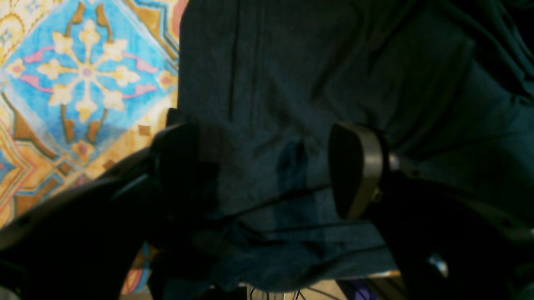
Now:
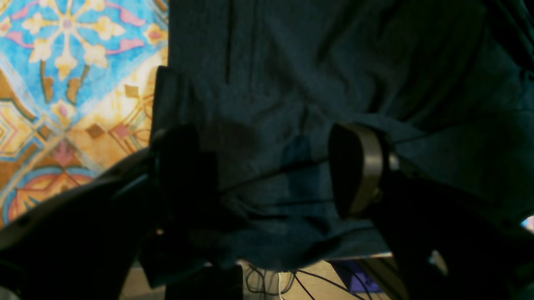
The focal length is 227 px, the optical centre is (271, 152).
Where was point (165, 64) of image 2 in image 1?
[175, 106]
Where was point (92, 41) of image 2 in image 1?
[111, 87]
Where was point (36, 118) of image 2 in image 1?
[57, 156]
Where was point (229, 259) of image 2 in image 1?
[231, 282]
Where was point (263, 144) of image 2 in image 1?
[263, 175]
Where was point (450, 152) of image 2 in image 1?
[440, 178]
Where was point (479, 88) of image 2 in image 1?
[465, 117]
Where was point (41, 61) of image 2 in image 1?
[61, 105]
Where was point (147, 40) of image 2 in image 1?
[159, 84]
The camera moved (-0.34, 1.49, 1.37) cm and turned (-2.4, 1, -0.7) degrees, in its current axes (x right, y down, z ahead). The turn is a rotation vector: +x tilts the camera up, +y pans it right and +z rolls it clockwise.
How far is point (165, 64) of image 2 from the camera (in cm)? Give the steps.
In image 1: (175, 106)
Lens distortion: small
Corrected for the turn = (175, 106) rotated by (2.4, -1, 0.7) degrees = (170, 94)
Disparity in y = 94 - 64 = 30 px
Pixels from centre = 94 - 152 = -58 px
Depth = (focal length · move down - pixels from centre · move ahead) / disparity = (227 · 1.49 - (-58) · 1.37) / 30 = (338.23 - (-79.46)) / 30 = 417.69 / 30 = 13.9 cm
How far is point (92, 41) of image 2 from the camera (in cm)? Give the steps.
In image 1: (111, 87)
Lens distortion: small
Corrected for the turn = (111, 87) rotated by (2.4, -1, 0.7) degrees = (104, 74)
Disparity in y = 74 - 41 = 33 px
Pixels from centre = 74 - 152 = -78 px
Depth = (focal length · move down - pixels from centre · move ahead) / disparity = (227 · 1.49 - (-78) · 1.37) / 33 = (338.23 - (-106.86)) / 33 = 445.09 / 33 = 13.5 cm
